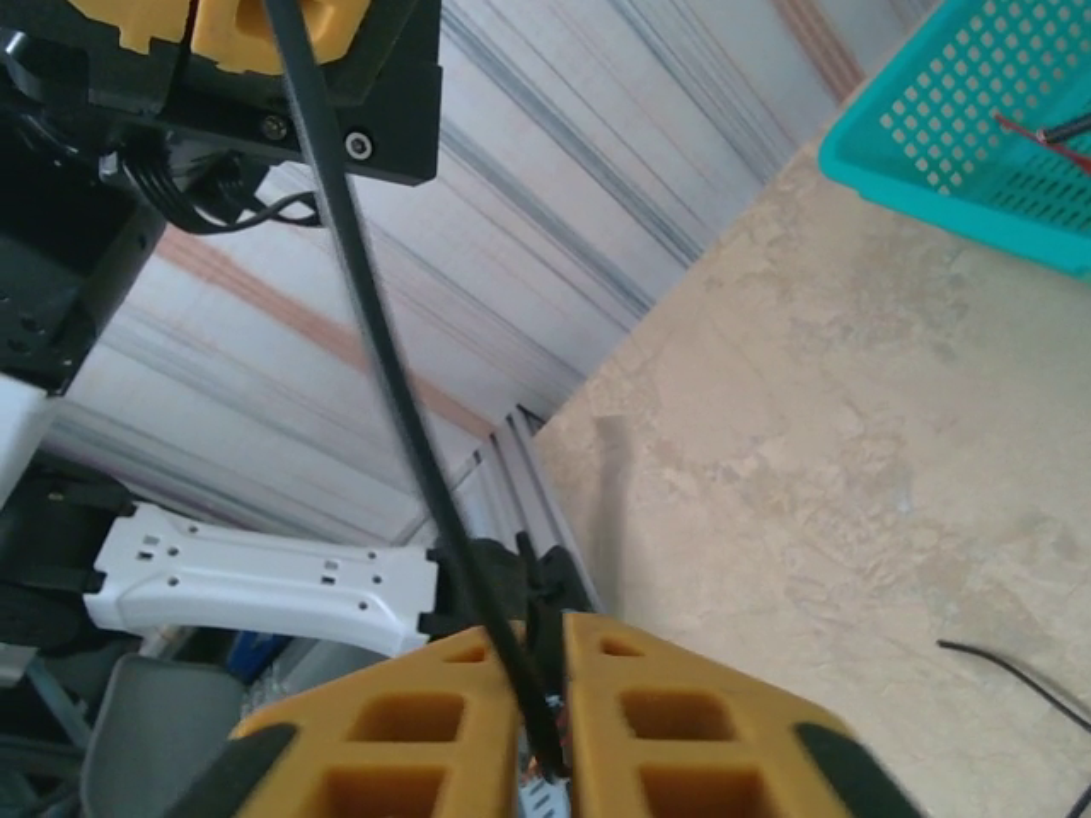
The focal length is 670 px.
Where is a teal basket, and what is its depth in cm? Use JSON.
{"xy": [917, 144], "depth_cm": 43.9}
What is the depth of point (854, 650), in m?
0.377
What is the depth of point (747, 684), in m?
0.072
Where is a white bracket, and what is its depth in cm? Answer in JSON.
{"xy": [176, 570], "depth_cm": 38.9}
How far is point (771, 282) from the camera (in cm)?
56.6
